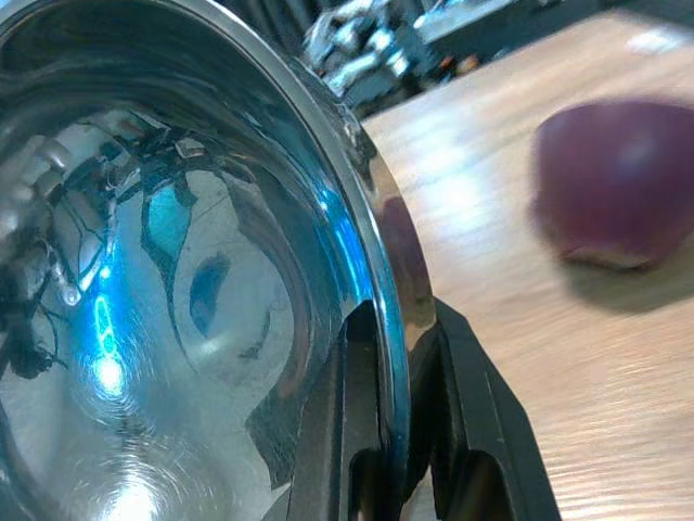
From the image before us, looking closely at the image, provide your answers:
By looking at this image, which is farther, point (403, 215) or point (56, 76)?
point (56, 76)

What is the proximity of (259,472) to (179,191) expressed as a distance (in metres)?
0.083

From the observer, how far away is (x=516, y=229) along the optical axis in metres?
0.245

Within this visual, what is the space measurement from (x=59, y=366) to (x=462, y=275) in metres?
0.186

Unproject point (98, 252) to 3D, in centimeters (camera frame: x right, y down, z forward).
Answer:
(-8.2, -0.1, 14.2)

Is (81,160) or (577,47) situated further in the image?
(577,47)

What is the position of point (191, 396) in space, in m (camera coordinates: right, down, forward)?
(-0.048, 0.043, 0.133)

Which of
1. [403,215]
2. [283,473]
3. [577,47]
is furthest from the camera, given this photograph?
[577,47]

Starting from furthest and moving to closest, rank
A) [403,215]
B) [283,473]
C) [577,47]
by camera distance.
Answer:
[577,47] → [283,473] → [403,215]

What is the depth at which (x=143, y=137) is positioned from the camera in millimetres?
128

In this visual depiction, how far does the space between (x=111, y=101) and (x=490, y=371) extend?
0.401ft

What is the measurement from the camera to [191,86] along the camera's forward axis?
4.27 inches

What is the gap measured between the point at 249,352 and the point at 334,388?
0.058 m

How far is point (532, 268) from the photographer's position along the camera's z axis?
21.8cm

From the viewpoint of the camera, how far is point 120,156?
0.133 metres

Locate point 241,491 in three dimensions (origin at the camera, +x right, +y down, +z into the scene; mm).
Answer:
(-29, 65, 120)

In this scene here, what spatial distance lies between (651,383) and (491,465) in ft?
0.433

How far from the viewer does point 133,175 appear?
134mm

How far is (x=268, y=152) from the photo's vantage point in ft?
0.353

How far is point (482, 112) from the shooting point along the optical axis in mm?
383

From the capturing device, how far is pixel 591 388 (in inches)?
6.54

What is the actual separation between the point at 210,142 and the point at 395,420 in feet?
0.290
